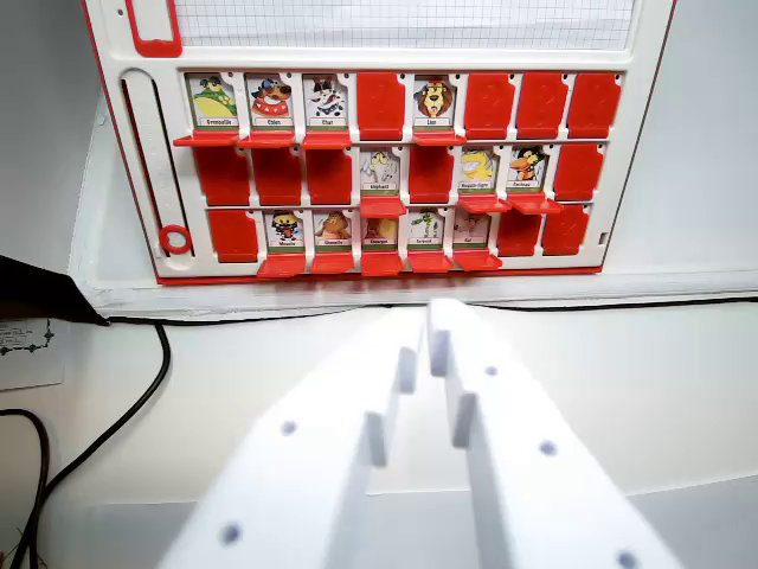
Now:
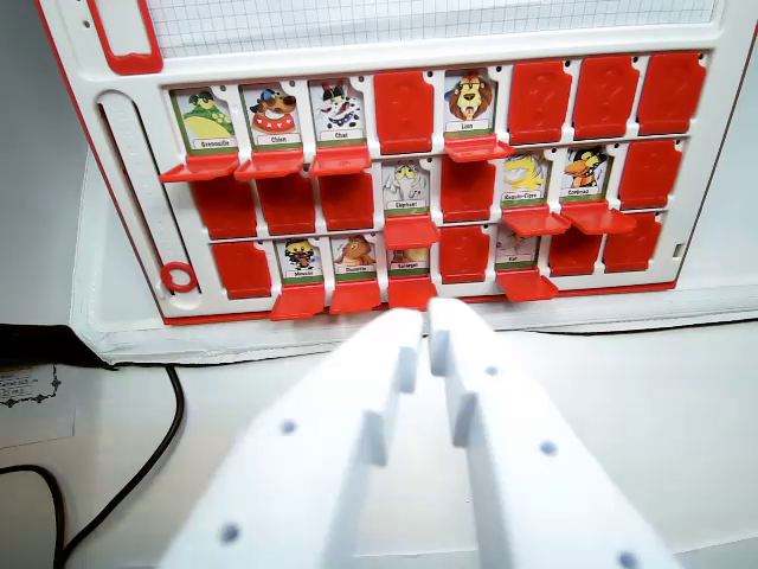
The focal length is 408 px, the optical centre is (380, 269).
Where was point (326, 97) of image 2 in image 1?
[316, 89]
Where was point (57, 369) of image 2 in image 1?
[51, 322]
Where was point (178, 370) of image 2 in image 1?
[166, 327]
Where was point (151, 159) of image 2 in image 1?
[162, 130]
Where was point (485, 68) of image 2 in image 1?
[446, 75]
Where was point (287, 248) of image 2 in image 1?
[274, 219]
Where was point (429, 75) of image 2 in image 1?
[402, 77]
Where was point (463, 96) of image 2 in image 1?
[429, 97]
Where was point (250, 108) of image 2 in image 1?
[252, 93]
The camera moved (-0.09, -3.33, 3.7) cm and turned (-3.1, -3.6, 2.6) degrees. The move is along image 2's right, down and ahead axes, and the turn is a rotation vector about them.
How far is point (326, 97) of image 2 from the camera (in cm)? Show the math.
Same point in image 1: (316, 89)
Lens distortion: small
With the camera's turn undone = (316, 89) rotated by (3.1, 3.6, -2.6) degrees = (332, 66)
Shift in y = 66 - 97 = -31 px
Pixels from centre = 66 - 269 = -203 px
Depth = (focal length * move down - pixels from centre * move ahead) / shift = (408 * (-3.33) - (-203) * 3.7) / (-31) = (-1358.64 - (-751.1)) / (-31) = -607.54 / (-31) = 19.6 cm
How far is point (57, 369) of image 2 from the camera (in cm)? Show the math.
Same point in image 1: (51, 322)
Lens distortion: small
With the camera's turn undone = (51, 322) rotated by (3.1, 3.6, -2.6) degrees = (95, 311)
Shift in y = 311 - 369 = -58 px
Pixels from centre = 311 - 269 = 42 px
Depth = (focal length * move down - pixels from centre * move ahead) / shift = (408 * (-3.33) - 42 * 3.7) / (-58) = (-1358.64 - 155.4) / (-58) = -1514.04 / (-58) = 26.1 cm
